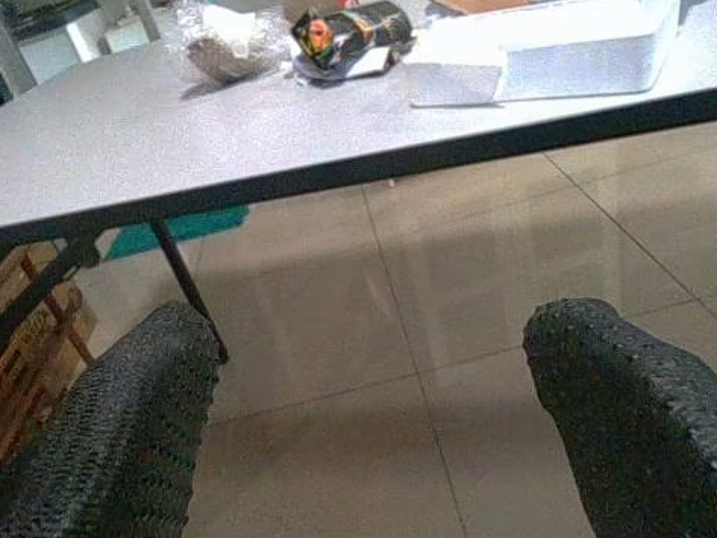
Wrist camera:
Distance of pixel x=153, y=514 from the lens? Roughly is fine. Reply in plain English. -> Looks like 7 cm.
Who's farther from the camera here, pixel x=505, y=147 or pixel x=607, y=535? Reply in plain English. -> Pixel x=505, y=147, I'd say.
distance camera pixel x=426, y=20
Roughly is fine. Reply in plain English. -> Roughly 52 cm.
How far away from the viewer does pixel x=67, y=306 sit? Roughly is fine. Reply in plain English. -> That's 152 cm.
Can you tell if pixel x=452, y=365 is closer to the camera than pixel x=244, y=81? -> no
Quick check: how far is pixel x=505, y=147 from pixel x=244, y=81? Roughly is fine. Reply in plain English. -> Around 30 cm, point to point.
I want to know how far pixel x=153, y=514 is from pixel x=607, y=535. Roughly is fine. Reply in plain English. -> It comes to 6 cm.
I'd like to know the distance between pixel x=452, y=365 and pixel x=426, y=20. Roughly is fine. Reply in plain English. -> That's roughly 78 cm.
